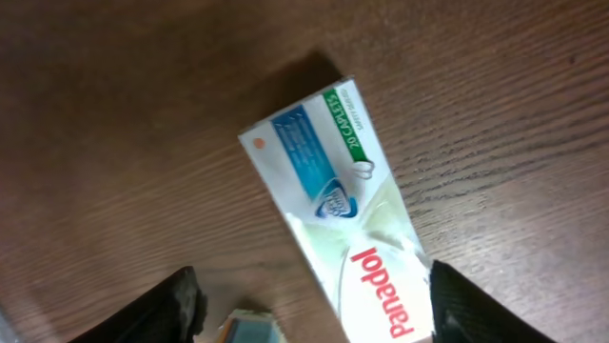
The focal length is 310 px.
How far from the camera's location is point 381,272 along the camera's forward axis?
0.135 m

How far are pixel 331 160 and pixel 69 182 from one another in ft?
0.469

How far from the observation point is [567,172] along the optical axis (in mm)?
152

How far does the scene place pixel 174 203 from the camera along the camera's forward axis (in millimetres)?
165

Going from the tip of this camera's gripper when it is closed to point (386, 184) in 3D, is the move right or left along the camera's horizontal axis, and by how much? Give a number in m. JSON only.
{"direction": "right", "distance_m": 0.036}

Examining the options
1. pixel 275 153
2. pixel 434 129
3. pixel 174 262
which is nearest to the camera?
pixel 275 153

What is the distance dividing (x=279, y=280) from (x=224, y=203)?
0.053 metres

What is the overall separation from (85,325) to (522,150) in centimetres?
26.4

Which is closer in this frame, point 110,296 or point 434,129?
point 434,129

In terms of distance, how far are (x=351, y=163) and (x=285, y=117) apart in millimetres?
33

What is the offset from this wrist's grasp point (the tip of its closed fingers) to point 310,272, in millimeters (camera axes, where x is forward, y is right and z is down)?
(75, 5, 21)

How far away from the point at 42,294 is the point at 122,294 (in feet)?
0.162

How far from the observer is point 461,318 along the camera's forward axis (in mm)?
76

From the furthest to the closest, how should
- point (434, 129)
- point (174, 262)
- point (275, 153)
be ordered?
point (174, 262)
point (434, 129)
point (275, 153)

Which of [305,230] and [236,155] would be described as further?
[236,155]

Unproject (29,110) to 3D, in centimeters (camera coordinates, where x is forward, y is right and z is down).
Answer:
(15.8, -14.1, -3.1)

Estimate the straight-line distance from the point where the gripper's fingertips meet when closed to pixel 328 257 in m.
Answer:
0.043

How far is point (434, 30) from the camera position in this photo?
0.461ft

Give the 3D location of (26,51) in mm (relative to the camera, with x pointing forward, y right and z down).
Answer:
(151, -136, -59)

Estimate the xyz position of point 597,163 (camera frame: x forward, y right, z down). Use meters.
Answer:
(0.150, 0.145, -0.003)

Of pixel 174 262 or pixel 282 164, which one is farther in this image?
pixel 174 262

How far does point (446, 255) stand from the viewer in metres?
0.164

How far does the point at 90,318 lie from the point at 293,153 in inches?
6.54

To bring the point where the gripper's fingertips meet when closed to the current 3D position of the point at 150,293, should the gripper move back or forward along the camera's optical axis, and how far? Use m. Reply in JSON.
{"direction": "back", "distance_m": 0.022}

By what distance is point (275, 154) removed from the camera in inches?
5.12

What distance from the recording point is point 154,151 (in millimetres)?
159

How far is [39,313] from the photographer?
18.5 cm
